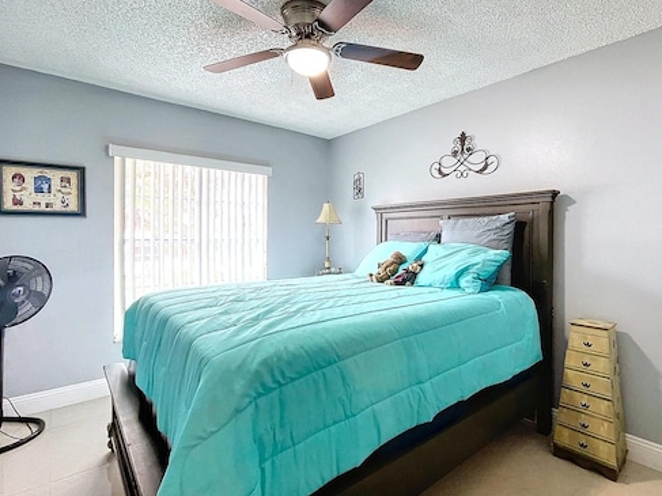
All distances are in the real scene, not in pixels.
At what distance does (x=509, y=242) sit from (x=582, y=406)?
3.44 feet

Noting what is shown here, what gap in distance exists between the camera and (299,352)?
1.22m

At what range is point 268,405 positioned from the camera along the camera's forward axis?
3.65ft

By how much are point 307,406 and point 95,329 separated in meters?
2.74

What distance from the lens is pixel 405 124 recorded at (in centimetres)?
356

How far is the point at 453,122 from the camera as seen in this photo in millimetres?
3079

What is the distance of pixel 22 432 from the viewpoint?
268 centimetres

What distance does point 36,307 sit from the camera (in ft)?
8.57

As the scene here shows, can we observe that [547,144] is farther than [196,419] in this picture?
Yes

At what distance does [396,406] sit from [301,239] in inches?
123

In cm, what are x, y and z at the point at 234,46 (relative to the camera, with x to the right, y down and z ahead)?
(-60, -129, 236)

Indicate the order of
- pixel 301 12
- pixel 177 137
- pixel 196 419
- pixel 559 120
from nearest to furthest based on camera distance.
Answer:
pixel 196 419, pixel 301 12, pixel 559 120, pixel 177 137

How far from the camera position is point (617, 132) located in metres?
2.05

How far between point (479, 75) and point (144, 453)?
298 centimetres

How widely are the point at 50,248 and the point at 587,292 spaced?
3.89 metres

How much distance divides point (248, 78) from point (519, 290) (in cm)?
251

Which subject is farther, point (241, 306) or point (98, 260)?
point (98, 260)

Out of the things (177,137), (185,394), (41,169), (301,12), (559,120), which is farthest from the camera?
(177,137)

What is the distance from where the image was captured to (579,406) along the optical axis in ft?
6.47

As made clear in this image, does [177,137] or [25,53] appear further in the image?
[177,137]

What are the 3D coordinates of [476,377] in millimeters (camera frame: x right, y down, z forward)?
(712, 623, 1714)

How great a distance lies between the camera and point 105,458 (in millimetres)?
2320

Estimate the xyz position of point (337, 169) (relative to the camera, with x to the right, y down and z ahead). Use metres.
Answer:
(0.11, -0.98, 4.46)
